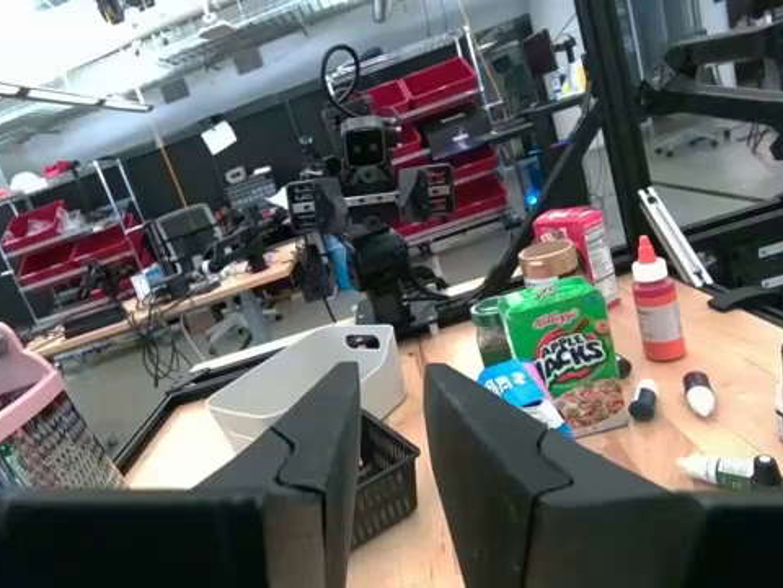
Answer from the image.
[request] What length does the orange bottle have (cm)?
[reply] Probably 11.9 centimeters.
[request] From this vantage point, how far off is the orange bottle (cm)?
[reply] Approximately 47.7 centimeters.
